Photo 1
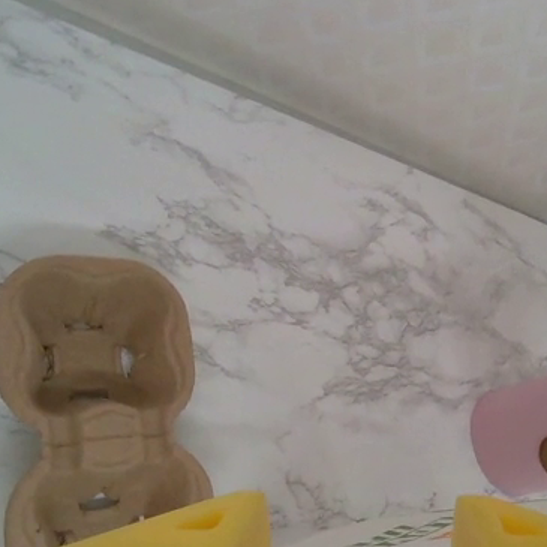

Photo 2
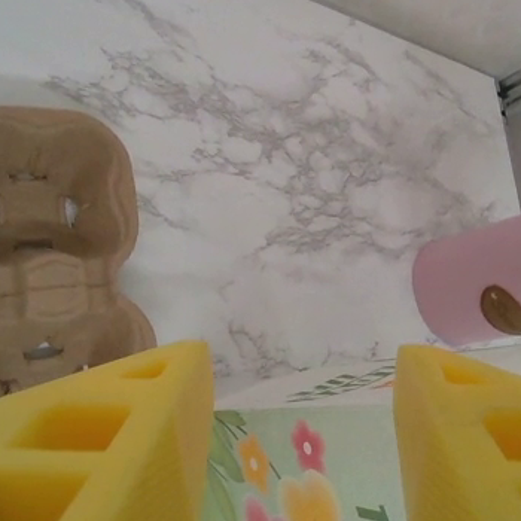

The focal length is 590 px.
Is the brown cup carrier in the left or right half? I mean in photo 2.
left

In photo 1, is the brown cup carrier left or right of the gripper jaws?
left

